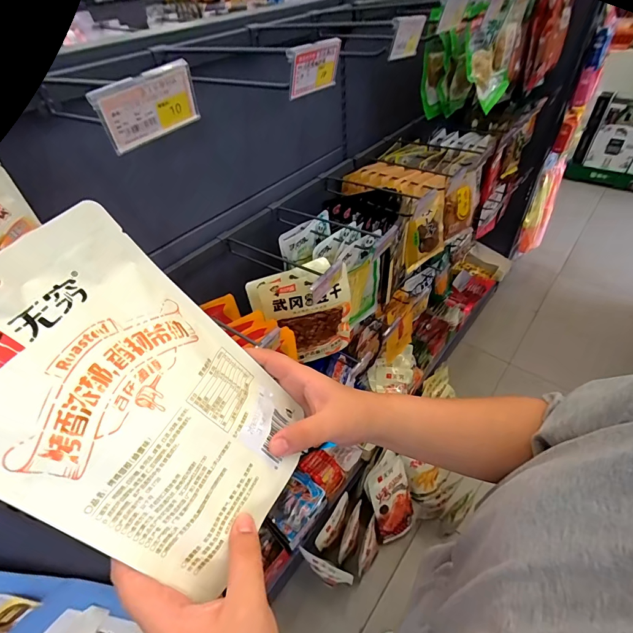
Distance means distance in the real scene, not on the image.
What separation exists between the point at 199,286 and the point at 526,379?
1542 mm

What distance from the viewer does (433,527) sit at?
1157 millimetres

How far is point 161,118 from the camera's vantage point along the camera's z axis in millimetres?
289

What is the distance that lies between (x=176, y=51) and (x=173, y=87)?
10.89 inches

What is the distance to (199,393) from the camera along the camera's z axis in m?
0.26

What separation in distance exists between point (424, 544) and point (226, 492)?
3.766ft

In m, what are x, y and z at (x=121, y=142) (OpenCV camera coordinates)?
(-0.152, -0.135, 0.276)

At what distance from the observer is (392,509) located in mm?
1136

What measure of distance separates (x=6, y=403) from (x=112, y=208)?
474 millimetres

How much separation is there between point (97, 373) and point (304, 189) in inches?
28.59

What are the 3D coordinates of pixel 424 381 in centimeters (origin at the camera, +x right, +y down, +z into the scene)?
(41.7, 25.3, 137.1)

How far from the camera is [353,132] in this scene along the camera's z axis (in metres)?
1.13

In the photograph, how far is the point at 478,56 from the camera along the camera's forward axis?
768 mm

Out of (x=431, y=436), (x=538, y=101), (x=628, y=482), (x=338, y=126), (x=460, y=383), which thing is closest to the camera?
(x=628, y=482)

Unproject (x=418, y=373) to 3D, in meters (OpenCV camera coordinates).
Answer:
(0.386, 0.218, 1.344)

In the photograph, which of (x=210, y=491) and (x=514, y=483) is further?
(x=514, y=483)

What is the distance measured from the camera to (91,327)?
234 millimetres

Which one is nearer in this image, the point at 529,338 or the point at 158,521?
the point at 158,521

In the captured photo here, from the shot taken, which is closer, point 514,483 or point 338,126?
point 514,483

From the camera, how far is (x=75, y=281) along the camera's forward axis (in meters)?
0.24

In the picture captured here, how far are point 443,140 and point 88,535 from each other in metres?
1.24

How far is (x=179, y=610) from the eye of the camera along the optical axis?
0.686 feet

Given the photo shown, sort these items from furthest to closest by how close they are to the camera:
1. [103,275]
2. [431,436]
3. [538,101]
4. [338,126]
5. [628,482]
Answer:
1. [538,101]
2. [338,126]
3. [431,436]
4. [103,275]
5. [628,482]
